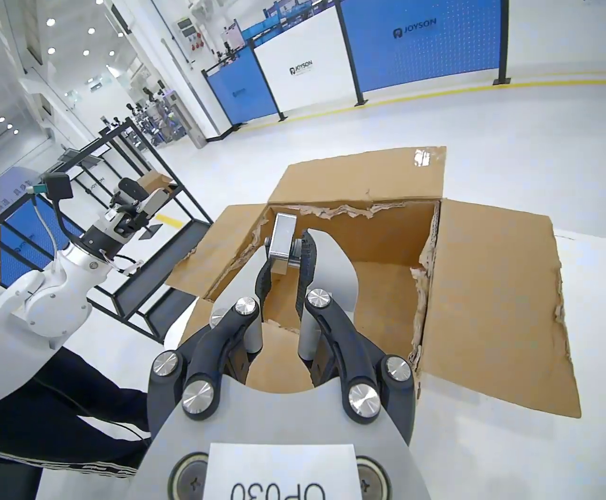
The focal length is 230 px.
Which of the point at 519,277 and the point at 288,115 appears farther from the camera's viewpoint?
the point at 288,115

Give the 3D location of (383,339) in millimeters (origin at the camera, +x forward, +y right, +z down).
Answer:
(352, 146, 158)

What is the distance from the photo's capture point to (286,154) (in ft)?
9.083

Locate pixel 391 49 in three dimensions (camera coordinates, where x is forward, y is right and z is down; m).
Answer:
(2.238, 1.059, -2.014)

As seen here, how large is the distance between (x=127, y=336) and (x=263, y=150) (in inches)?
103.20

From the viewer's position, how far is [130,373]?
1373 millimetres

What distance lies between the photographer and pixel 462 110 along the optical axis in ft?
6.156

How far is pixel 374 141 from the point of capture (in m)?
2.130

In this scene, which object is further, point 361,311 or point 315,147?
point 315,147

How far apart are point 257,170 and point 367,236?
2.574 metres

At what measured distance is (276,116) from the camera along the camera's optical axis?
4114mm

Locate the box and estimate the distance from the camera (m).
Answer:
(492, 294), 0.212 m

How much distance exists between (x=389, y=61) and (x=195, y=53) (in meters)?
3.344

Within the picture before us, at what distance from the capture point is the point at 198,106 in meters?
4.154

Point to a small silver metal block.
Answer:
(282, 242)

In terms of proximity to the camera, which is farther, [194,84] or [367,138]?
[194,84]

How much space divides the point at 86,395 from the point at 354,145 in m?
2.516

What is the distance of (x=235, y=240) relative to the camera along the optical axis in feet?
1.410

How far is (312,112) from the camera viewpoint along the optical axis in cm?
347.8
